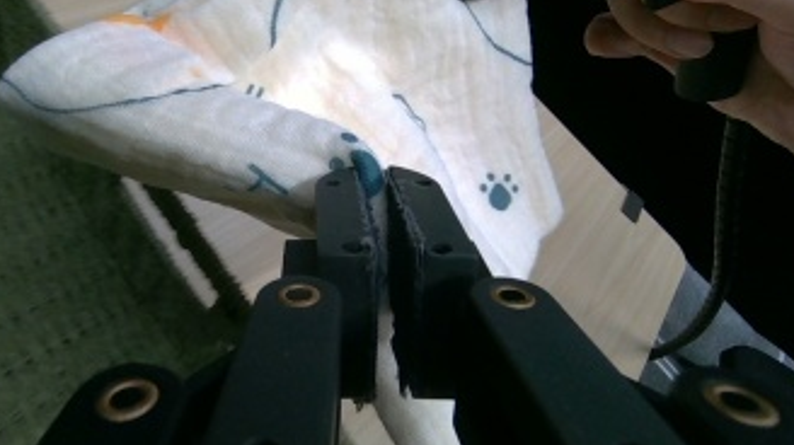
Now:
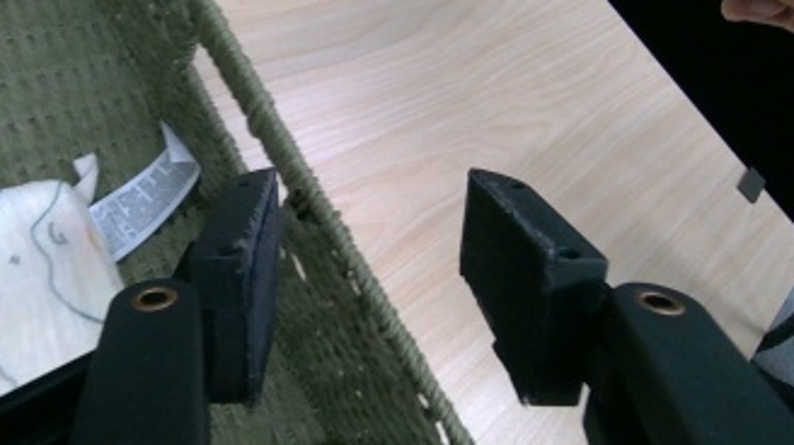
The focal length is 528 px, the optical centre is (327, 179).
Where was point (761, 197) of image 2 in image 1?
[641, 216]
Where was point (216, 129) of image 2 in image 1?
[148, 237]
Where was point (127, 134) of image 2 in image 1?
[64, 241]
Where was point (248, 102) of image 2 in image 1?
[175, 221]
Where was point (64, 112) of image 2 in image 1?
[2, 228]
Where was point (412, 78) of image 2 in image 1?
hidden
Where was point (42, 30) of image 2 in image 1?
out of view
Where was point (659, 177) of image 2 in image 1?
hidden
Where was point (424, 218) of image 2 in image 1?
hidden
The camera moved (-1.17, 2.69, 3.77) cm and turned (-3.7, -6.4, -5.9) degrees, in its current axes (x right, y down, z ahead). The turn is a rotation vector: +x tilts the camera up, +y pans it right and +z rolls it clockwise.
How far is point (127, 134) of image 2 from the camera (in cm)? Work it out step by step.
Same point in image 1: (64, 241)
Lens distortion: small
Without the rotation = (64, 241) rotated by (3.7, 6.4, 5.9) degrees = (132, 182)
Parallax in y = 182 − 134 = 48 px
Pixels from centre = 182 − 179 = 3 px
Depth = (focal length × move down − pixels from centre × move ahead) ÷ parallax = (528 × 2.69 − 3 × 3.77) ÷ 48 = (1420.32 − 11.31) ÷ 48 = 1409.01 ÷ 48 = 29.4 cm
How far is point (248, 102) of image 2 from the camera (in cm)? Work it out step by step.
Same point in image 1: (175, 221)
Lens distortion: small
Without the rotation = (175, 221) rotated by (3.7, 6.4, 5.9) degrees = (236, 174)
Parallax in y = 174 − 102 = 72 px
Pixels from centre = 174 − 179 = -5 px
Depth = (focal length × move down − pixels from centre × move ahead) ÷ parallax = (528 × 2.69 − (-5) × 3.77) ÷ 72 = (1420.32 − (-18.85)) ÷ 72 = 1439.17 ÷ 72 = 20.0 cm
